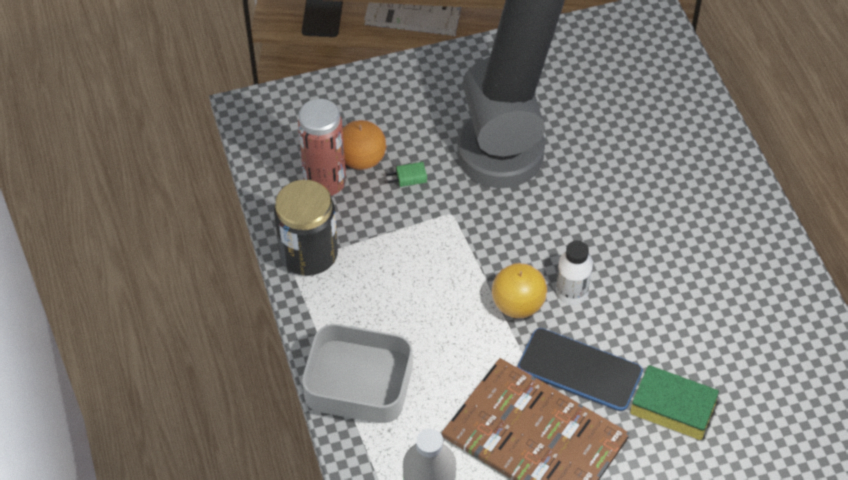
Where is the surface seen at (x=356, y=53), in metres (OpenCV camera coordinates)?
(-0.141, -0.390, 3.327)

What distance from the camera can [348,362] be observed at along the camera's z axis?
6.852ft

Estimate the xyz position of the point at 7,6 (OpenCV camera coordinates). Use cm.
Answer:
(-94.3, -52.9, 360.5)

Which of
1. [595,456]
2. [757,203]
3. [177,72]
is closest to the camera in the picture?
[595,456]

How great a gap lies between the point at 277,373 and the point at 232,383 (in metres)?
0.087

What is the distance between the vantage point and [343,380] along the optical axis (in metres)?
2.073

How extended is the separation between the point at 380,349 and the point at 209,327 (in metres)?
1.066

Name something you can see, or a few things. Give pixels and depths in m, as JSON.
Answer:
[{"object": "book", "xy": [533, 429], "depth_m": 2.020}, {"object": "jar", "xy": [306, 227], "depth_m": 2.080}]

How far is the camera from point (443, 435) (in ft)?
6.630

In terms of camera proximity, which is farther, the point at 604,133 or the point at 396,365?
the point at 604,133

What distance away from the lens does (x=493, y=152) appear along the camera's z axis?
220.0 centimetres

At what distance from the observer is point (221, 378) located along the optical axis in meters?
3.035

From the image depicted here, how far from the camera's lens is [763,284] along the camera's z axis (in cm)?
216.2

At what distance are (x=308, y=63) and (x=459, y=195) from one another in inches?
44.86

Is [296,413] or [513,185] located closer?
[513,185]

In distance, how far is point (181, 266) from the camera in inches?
125.47

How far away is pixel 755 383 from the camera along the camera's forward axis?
2072mm

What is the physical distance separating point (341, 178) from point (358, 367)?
295mm
